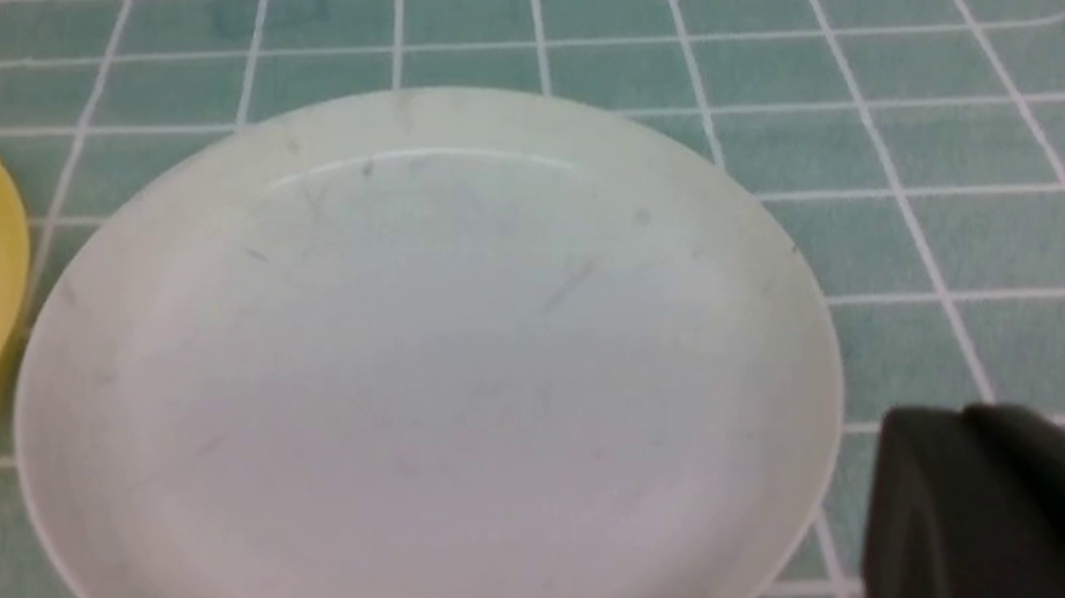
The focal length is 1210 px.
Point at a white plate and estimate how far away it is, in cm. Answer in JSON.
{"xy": [437, 355], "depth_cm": 31.8}
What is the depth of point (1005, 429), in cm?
10.6
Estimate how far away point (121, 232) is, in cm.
33.1
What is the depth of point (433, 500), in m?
0.286
